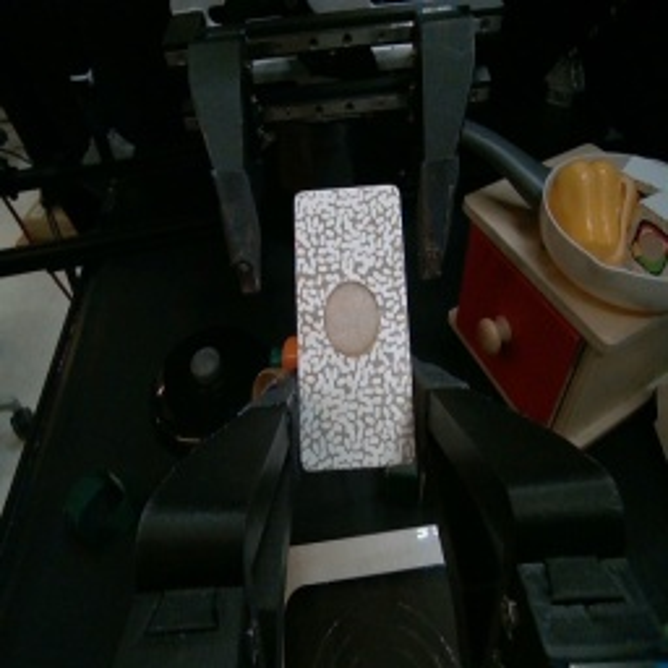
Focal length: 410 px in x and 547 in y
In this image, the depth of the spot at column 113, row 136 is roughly six hundred ninety-eight millimetres.
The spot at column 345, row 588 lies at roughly two hundred seventy-seven millimetres from the camera.
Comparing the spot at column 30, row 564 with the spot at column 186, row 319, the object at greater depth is the spot at column 186, row 319.
